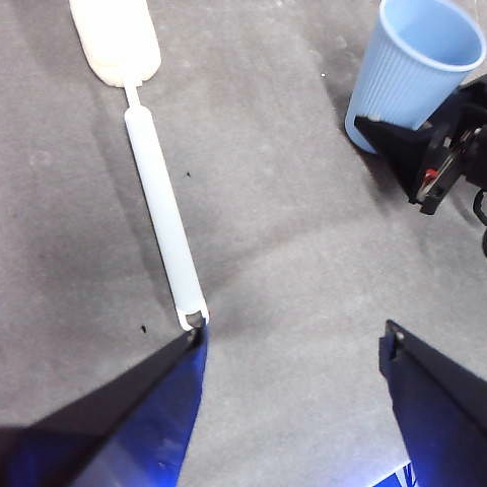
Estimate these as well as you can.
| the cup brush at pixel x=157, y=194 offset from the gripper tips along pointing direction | 20.3 cm |
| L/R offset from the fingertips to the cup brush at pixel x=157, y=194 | 9.6 cm to the left |
